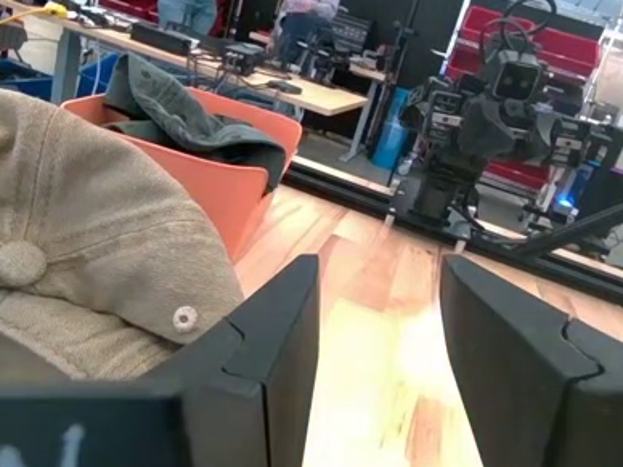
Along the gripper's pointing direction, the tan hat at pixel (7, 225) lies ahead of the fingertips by 7.3 cm.
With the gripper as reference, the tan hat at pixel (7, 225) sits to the left.
